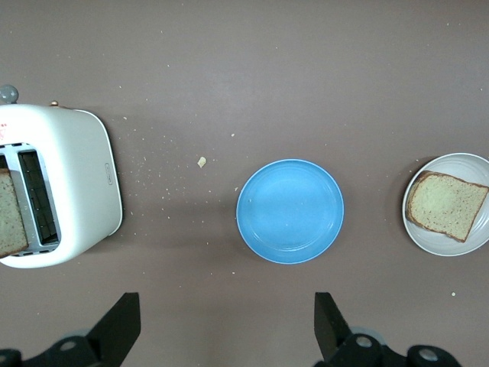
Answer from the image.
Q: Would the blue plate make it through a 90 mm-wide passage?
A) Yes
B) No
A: B) No
